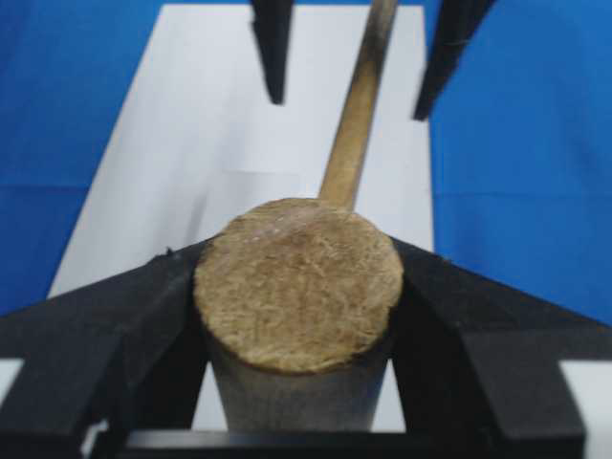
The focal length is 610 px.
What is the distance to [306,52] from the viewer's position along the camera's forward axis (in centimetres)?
51.1

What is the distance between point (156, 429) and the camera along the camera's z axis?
123 millimetres

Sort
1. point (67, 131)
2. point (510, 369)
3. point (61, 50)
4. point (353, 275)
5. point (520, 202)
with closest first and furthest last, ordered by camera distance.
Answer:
point (510, 369)
point (353, 275)
point (520, 202)
point (67, 131)
point (61, 50)

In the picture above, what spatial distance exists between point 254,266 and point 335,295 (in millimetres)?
17

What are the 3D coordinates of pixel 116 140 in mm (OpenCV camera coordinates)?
(-138, -77, 462)

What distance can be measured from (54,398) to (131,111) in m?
0.421

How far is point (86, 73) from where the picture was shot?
518mm

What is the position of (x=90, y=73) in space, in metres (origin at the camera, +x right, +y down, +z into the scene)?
(-0.177, -0.144, 0.518)

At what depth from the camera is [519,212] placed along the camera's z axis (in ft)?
1.321

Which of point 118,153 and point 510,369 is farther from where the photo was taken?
point 118,153

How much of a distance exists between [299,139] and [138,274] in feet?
1.098

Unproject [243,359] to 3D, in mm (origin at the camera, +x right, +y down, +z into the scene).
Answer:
(-9, 20, 104)

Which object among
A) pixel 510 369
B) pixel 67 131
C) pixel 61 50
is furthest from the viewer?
pixel 61 50

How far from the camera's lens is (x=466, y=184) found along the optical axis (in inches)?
16.50

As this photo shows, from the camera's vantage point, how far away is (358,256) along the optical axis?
11.7 cm

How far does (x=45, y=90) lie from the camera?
50.7 centimetres

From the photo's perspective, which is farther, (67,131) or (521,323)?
(67,131)

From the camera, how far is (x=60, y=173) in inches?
17.65

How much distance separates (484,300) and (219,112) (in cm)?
39.3

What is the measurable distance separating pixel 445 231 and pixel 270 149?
0.451 feet

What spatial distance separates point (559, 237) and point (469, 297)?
0.309 metres

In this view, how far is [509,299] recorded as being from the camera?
4.25 inches

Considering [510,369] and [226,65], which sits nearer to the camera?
[510,369]
